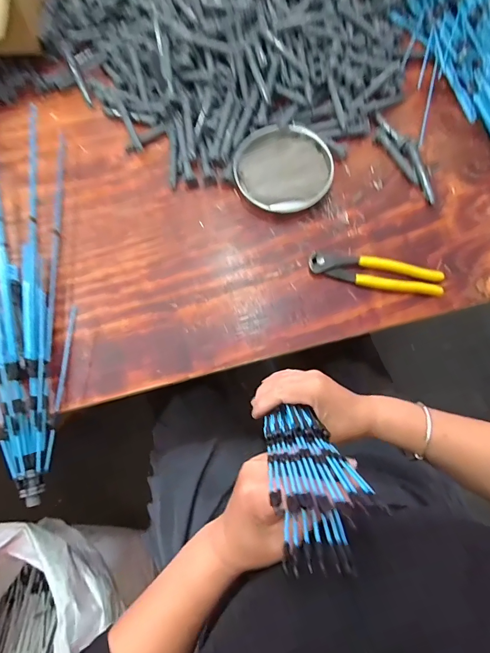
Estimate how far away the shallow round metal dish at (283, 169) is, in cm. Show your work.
Edges: (232, 168), (334, 168)
True span across the line of sight ≈ 14.3 cm
Span in the image = 334 - 232 = 102 px
Focal length ≈ 370 px
Distance = focal length * true span / span in the image = 370 * 14.3 / 102 = 51.9 cm
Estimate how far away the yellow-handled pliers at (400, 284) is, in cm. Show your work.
Edges: (308, 263), (441, 283)
True span across the line of sight ≈ 17.2 cm
Span in the image = sqrt((441 - 308)^2 + (283 - 263)^2) = 134 px
Distance = focal length * true span / span in the image = 370 * 17.2 / 134 = 47.5 cm
